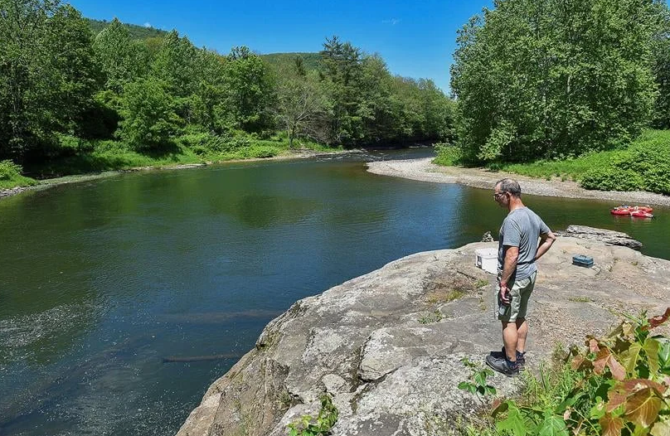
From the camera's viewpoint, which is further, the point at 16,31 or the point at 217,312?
the point at 16,31

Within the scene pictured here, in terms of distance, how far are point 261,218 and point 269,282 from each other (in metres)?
9.69

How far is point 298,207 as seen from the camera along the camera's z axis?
26.7m

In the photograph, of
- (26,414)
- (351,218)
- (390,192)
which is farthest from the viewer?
(390,192)

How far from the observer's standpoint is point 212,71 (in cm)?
7251

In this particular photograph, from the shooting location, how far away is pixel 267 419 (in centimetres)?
634

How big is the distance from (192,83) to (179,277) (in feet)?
199

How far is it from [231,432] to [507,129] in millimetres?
37656

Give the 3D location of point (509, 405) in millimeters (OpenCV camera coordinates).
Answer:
(1123, 1209, 3064)

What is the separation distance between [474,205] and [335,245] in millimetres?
11488

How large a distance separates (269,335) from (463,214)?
1744 cm

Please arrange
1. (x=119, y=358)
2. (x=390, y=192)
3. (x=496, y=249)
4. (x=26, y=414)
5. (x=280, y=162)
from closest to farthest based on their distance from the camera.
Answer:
(x=26, y=414)
(x=119, y=358)
(x=496, y=249)
(x=390, y=192)
(x=280, y=162)

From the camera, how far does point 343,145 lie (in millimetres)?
74199

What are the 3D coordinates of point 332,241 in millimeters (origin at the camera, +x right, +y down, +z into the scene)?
(-136, 967, 19157)

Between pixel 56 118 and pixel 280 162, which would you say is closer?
pixel 56 118

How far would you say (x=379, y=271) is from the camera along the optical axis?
1157 cm

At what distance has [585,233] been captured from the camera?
58.8 ft

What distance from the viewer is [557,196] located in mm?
28633

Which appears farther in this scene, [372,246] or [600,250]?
[372,246]

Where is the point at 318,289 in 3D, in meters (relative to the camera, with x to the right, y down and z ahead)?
(-0.52, 2.12, 13.80)

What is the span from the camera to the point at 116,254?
17.2 meters

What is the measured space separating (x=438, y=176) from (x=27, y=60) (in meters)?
34.5

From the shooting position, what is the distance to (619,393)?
233 cm
